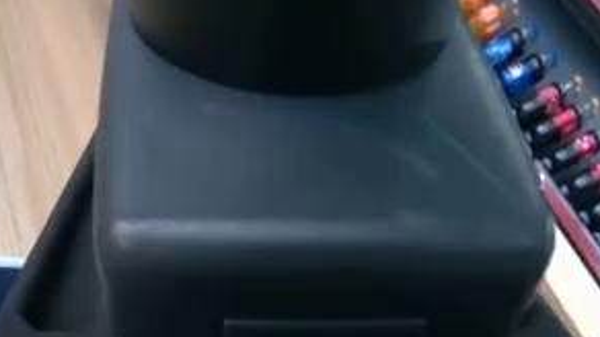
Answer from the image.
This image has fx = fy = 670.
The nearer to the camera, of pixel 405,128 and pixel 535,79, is pixel 405,128.
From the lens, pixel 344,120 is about 6.4 cm away.
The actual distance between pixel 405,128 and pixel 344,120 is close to 0.6 cm.
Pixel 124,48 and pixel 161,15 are 0.6 cm apart.
